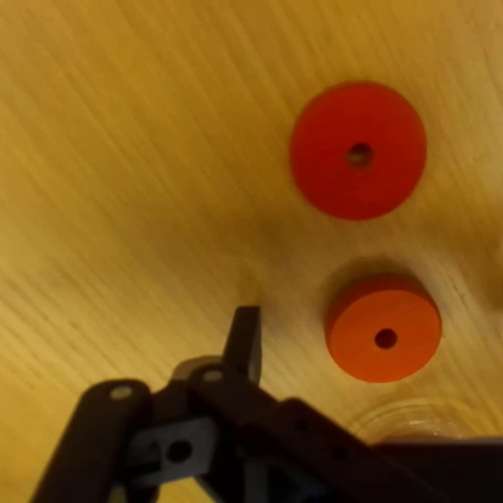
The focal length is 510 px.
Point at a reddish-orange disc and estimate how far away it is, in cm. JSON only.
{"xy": [358, 135], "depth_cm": 13.3}
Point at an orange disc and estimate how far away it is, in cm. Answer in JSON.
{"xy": [383, 320], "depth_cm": 15.7}
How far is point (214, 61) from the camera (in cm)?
13.1
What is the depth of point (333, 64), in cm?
13.4
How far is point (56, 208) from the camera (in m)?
0.14
